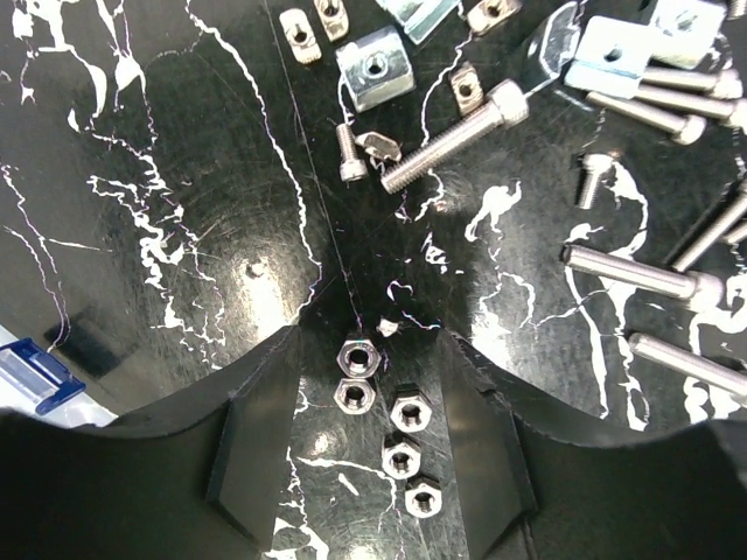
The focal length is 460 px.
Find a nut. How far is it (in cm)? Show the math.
Location: (354, 393)
Endpoints: (334, 395), (375, 398)
Apparent size = sqrt((375 - 334)^2 + (398 - 395)^2) = 41 px
Physical size ≈ 1.4 cm
Depth = focal length * physical size / apparent size = 460 * 1.4 / 41 = 15.7 cm
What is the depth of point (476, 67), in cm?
13.9
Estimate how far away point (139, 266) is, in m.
0.156
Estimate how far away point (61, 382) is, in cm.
15.0
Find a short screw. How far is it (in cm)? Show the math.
Location: (354, 169)
Endpoints: (349, 127), (354, 180)
Apparent size = sqrt((354 - 349)^2 + (180 - 127)^2) = 53 px
Physical size ≈ 1.7 cm
Depth = focal length * physical size / apparent size = 460 * 1.7 / 53 = 14.8 cm
